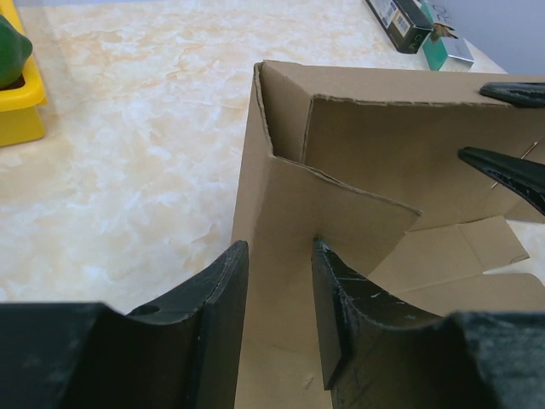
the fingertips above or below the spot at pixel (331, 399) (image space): above
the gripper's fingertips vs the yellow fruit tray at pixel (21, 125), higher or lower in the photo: lower
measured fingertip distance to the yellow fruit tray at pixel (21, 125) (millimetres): 285
